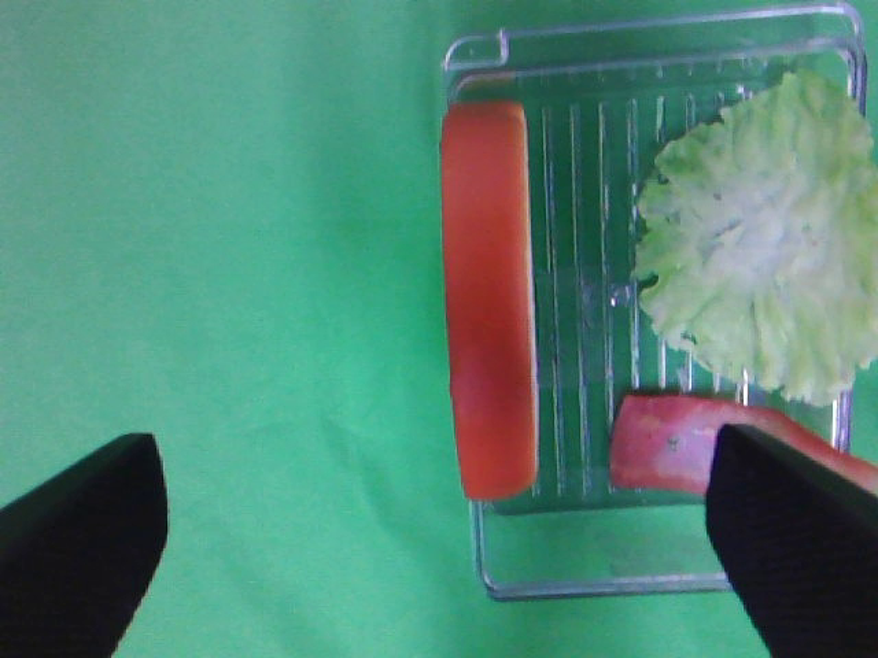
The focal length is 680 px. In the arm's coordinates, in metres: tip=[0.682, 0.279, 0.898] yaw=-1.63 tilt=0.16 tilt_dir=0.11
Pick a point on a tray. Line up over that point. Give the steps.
Tray: at (611, 89)
Where the gripper would land: (439, 293)
Error right in the picture ≈ 0.065 m
Error up in the picture ≈ 0.083 m
Picture right, in the arm's axes = (cos(yaw), sin(yaw)) = (cos(-1.63), sin(-1.63)) = (-0.059, -0.998)
Picture up, in the arm's axes = (-sin(yaw), cos(yaw)) = (0.998, -0.059)
Move = error right × picture right + error up × picture up = 0.065 × (-0.059, -0.998) + 0.083 × (0.998, -0.059) = (0.079, -0.070) m
Goal = tip + move = (0.682, 0.279) + (0.079, -0.070) = (0.761, 0.209) m
Distance to move = √(0.079² + (-0.070)²) = 0.106 m
Already lined up (within 0.02 m)? 0.106 ≥ 0.02, so no
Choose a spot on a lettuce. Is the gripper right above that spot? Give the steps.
Lettuce: at (757, 254)
Where the gripper would land: (439, 293)
Error right in the picture ≈ 0.127 m
Error up in the picture ≈ 0.020 m
Picture right, in the arm's axes = (cos(yaw), sin(yaw)) = (cos(-1.63), sin(-1.63)) = (-0.059, -0.998)
Picture up, in the arm's axes = (-sin(yaw), cos(yaw)) = (0.998, -0.059)
Move = error right × picture right + error up × picture up = 0.127 × (-0.059, -0.998) + 0.020 × (0.998, -0.059) = (0.012, -0.128) m
Goal = tip + move = (0.682, 0.279) + (0.012, -0.128) = (0.694, 0.151) m
Distance to move = √(0.012² + (-0.128)²) = 0.129 m
Lined up (within 0.02 m)? 0.129 ≥ 0.02, so no
